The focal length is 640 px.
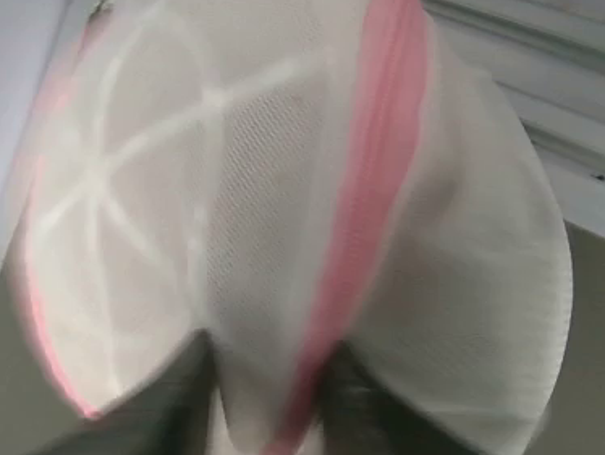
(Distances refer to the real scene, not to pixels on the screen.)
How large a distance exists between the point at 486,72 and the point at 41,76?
0.725 ft

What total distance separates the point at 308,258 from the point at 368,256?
0.011 m

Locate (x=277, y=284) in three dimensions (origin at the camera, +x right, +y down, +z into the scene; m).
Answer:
(-0.005, 0.011, 0.118)

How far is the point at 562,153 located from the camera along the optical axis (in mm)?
212

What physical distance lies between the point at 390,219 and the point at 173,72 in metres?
0.056

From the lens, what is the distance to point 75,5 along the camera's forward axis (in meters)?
0.313

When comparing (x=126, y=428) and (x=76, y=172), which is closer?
(x=126, y=428)

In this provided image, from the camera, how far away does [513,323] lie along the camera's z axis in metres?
0.136

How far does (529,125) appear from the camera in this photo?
0.711 ft

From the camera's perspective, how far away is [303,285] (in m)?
0.116

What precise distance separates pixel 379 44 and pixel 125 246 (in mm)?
68

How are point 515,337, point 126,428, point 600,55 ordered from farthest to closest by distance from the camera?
point 600,55 → point 515,337 → point 126,428

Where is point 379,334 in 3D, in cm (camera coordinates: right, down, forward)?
(1.5, 2.1, 12.5)

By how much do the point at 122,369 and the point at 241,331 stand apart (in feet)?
0.121

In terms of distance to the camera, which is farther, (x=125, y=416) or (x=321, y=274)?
(x=321, y=274)

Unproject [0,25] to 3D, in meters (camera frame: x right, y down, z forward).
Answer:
(-0.143, -0.096, 0.299)

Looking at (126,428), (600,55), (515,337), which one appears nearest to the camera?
(126,428)

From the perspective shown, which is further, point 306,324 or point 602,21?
point 602,21

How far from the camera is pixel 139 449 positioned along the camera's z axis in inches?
3.07

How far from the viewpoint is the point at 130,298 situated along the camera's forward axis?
137 millimetres

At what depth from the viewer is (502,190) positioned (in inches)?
5.43

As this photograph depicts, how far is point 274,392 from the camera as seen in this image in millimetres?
118

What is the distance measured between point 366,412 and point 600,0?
0.538ft
